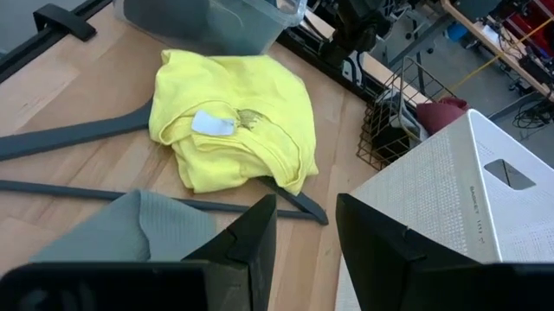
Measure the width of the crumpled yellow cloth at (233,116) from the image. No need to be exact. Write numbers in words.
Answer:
two hundred twenty-four millimetres
